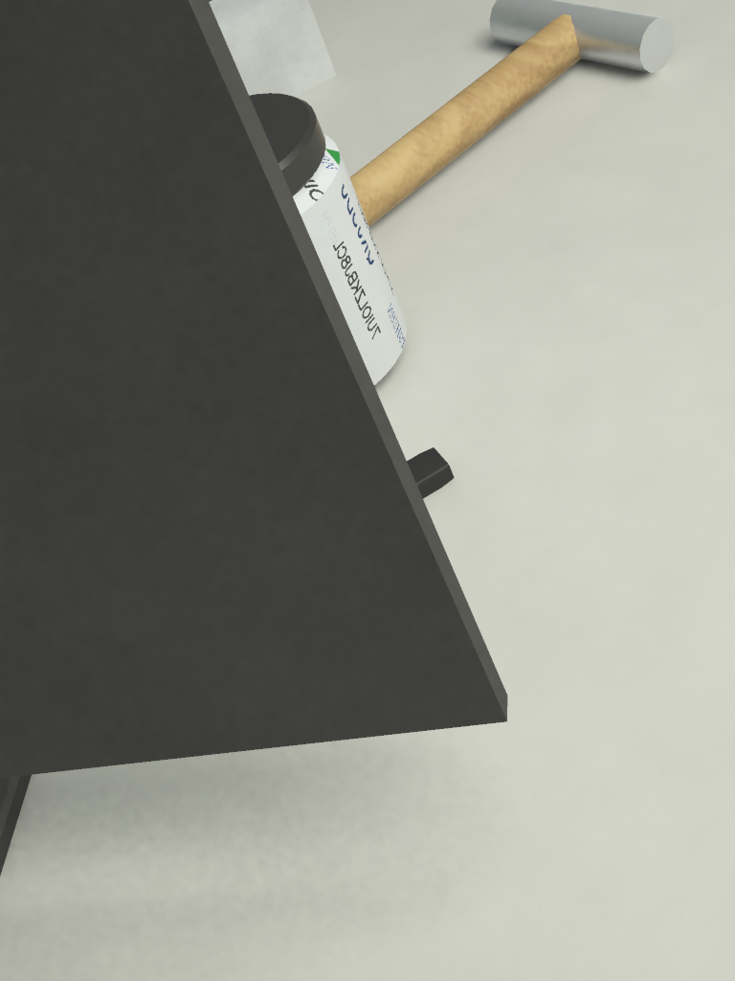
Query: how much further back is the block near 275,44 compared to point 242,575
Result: Behind point 242,575, at a greater camera distance, sits the block near 275,44, by 45.6 cm.
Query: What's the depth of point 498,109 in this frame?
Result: The distance from the camera to point 498,109 is 65.1 cm.
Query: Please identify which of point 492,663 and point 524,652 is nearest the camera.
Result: Depth-wise, of point 492,663 and point 524,652, the nearer is point 492,663.
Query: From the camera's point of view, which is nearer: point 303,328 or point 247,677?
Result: Of point 303,328 and point 247,677, the camera is closer to point 303,328.
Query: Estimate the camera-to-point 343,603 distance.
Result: From the viewpoint of this photo, point 343,603 is 29.2 cm away.
